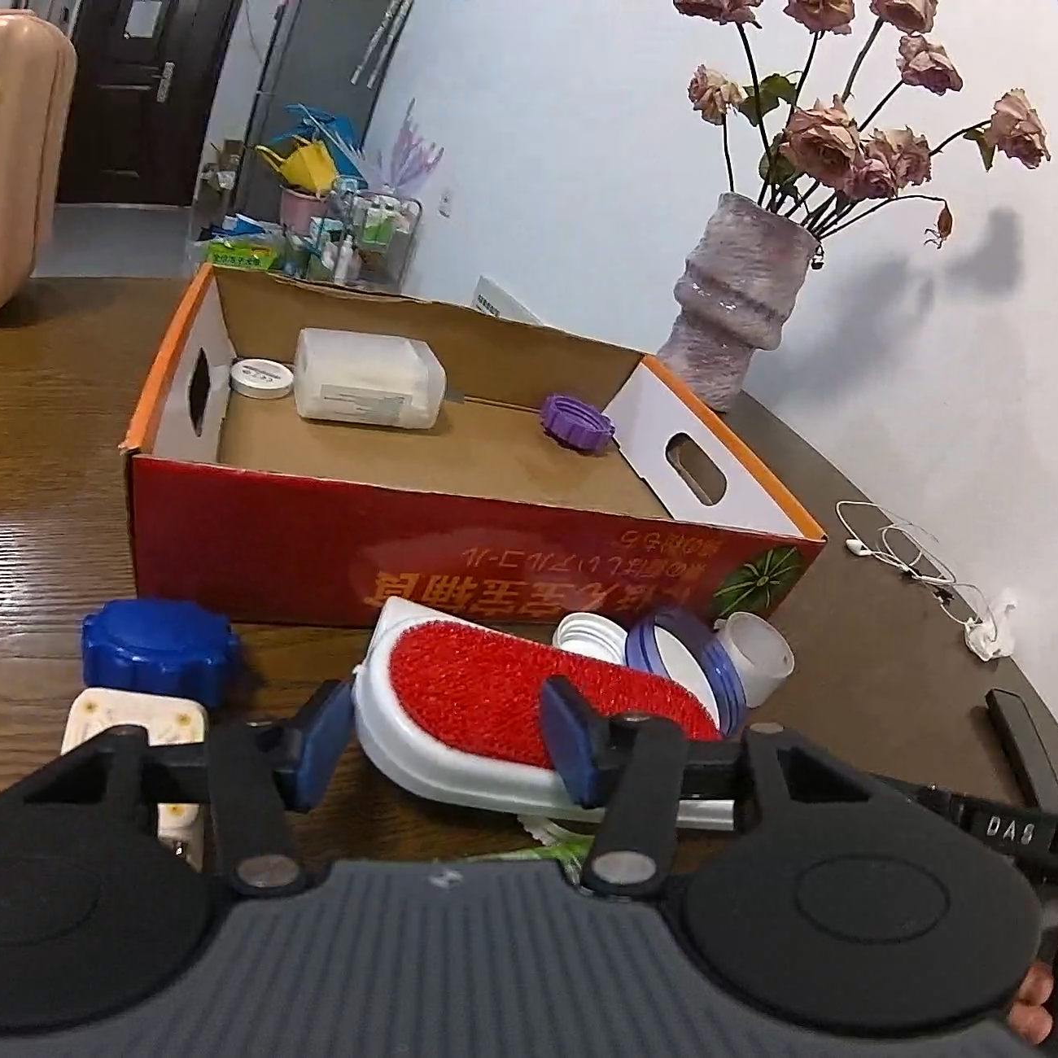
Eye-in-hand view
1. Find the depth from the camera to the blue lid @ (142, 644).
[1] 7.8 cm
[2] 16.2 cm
[2]
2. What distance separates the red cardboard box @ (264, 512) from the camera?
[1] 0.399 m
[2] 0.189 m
[2]
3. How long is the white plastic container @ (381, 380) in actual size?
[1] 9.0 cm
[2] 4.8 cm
[1]
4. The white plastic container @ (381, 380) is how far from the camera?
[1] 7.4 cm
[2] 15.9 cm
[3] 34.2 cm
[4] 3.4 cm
[3]
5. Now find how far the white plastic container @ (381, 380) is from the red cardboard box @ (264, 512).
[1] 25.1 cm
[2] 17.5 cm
[2]
